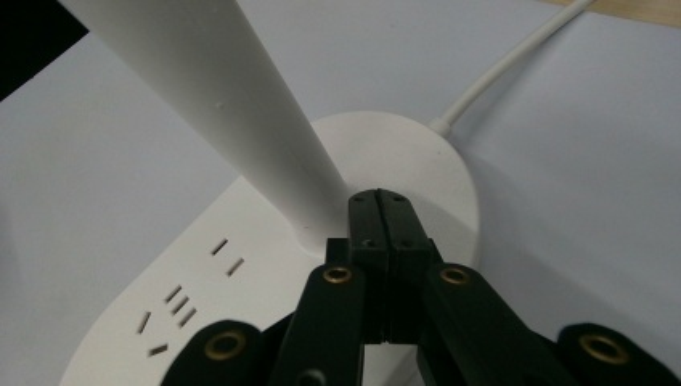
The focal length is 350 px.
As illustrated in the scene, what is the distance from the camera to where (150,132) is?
0.799 ft

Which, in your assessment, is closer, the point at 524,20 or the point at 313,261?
the point at 313,261

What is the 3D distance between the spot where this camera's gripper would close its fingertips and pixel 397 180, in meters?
0.020

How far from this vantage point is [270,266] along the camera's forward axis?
4.82 inches

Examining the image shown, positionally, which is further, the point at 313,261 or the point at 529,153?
the point at 529,153

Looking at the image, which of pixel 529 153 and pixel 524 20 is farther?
pixel 524 20

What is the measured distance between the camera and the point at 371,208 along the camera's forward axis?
9.1 cm

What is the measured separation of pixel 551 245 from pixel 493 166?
0.127ft

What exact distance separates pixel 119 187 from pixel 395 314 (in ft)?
0.712

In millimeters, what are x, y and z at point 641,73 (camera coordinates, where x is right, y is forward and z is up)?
(125, 143, 50)

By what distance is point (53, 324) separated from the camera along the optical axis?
0.187 metres

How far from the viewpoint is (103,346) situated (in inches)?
5.13

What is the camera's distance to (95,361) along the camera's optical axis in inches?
5.05

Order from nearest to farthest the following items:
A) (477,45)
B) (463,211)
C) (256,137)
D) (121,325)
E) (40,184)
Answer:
(256,137), (463,211), (121,325), (477,45), (40,184)

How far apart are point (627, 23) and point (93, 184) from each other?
1.040 feet

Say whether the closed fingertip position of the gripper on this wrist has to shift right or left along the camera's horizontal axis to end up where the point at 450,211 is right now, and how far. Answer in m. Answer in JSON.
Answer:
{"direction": "right", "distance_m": 0.027}

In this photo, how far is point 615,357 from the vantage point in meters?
0.053

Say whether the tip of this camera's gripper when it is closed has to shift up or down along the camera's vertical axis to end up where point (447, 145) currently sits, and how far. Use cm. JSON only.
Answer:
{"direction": "up", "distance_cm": 2.5}

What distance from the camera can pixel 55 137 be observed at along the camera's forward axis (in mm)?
287

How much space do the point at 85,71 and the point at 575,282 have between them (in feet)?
1.345

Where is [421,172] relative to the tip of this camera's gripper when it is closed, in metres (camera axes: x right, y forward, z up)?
(0.020, 0.009, 0.016)

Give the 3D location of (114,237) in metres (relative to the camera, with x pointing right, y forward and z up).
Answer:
(-0.132, 0.204, -0.025)

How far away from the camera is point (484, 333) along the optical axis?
55 mm

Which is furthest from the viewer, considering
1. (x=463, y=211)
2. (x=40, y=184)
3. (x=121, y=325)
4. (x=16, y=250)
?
(x=40, y=184)

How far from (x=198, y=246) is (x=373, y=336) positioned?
8.7 centimetres

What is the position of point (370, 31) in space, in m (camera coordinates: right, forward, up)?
(0.019, 0.215, 0.100)

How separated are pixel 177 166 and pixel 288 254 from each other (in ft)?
0.428
